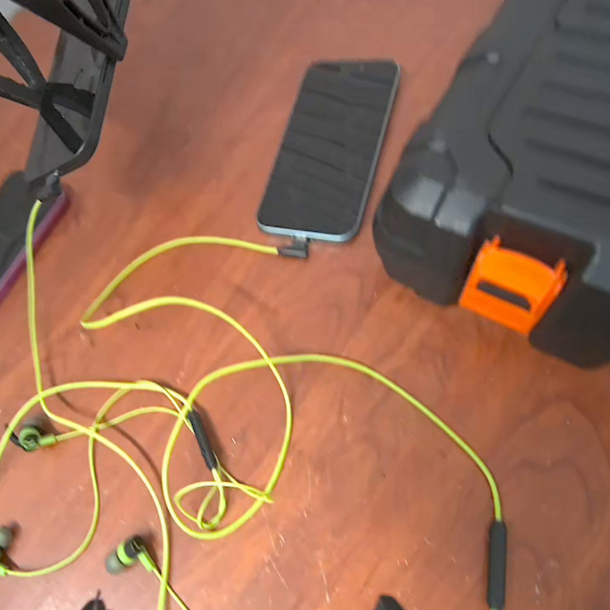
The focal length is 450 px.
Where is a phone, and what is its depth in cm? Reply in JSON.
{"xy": [328, 156], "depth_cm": 30.5}
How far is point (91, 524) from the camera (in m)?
0.260
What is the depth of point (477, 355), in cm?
24.2
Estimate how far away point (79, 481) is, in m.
0.271
